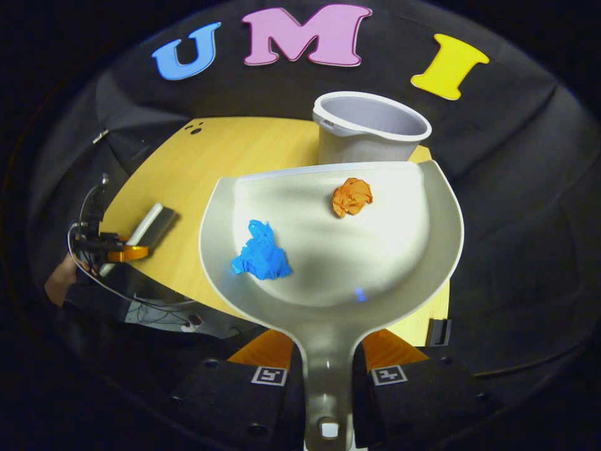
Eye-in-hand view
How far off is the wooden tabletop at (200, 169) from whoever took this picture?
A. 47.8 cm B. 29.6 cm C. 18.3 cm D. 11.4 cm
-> A.
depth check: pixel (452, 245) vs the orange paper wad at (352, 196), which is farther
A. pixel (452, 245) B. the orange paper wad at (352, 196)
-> B.
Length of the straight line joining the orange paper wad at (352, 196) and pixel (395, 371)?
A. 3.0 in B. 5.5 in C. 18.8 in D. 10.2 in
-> B.
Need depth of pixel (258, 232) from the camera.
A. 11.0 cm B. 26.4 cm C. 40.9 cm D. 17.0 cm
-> D.
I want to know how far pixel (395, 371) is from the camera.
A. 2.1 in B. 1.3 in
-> A.
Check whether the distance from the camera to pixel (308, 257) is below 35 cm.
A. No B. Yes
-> B.
